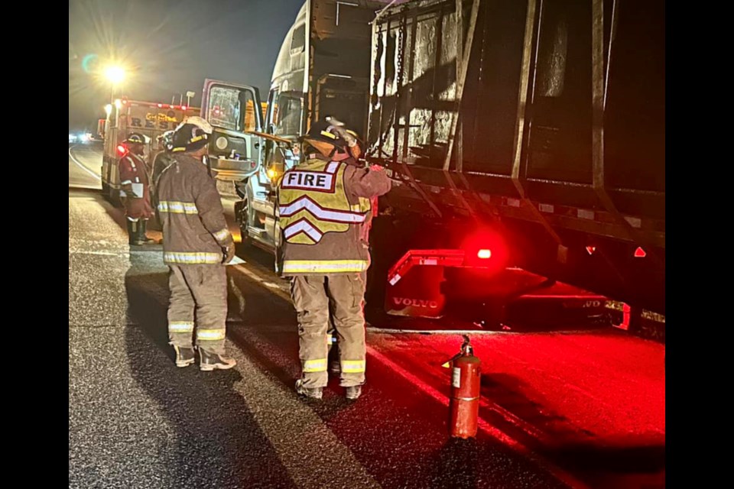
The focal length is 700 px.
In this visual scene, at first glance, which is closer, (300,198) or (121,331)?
(300,198)

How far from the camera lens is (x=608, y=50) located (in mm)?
3971

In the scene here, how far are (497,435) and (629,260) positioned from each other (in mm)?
1384

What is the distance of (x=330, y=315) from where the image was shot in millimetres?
4777

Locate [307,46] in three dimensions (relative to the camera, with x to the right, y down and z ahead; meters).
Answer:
(-0.79, -2.63, 9.23)

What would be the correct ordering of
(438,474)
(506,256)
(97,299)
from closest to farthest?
(438,474) → (506,256) → (97,299)

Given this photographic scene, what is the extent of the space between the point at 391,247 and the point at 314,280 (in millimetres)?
2291

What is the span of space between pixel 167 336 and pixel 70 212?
892 cm

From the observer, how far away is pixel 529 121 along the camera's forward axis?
467 cm

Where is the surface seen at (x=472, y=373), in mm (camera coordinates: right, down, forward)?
(587, 720, 3891)

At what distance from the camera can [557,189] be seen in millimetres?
4512

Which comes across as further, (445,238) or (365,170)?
(445,238)

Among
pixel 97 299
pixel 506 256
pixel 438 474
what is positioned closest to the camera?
pixel 438 474

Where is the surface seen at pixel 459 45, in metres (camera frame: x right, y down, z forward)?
(0.73, -1.57, 5.48)

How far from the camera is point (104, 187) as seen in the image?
58.4ft

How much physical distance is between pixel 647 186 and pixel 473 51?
6.67 ft

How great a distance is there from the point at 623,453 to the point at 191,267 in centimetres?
301

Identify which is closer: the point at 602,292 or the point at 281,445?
the point at 281,445

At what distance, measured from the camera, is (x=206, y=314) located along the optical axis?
193 inches

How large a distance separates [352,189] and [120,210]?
11.7m

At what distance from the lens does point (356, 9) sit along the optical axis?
9.49 metres

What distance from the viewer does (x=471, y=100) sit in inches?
211

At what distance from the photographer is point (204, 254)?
487cm
